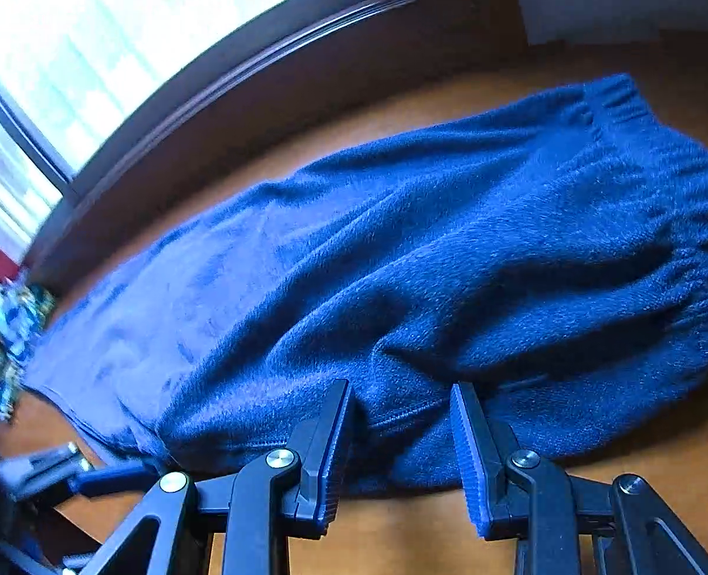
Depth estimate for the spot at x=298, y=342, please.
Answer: 125 millimeters
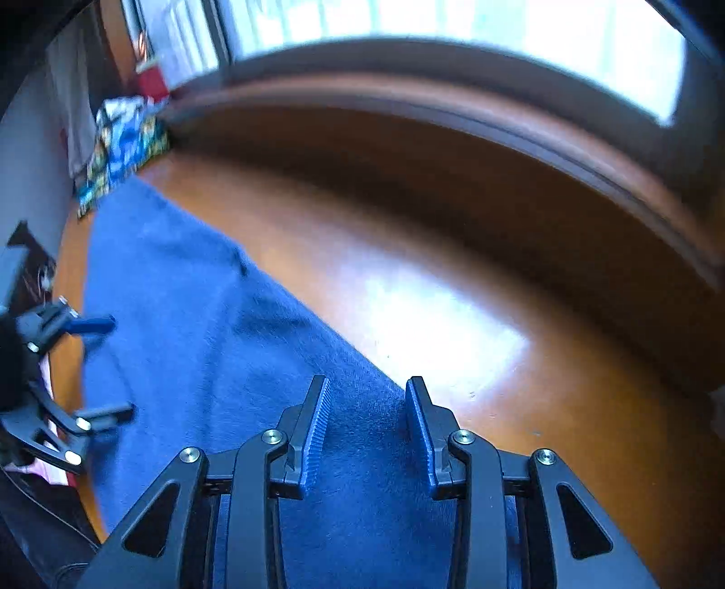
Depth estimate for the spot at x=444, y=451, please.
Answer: 72 millimeters
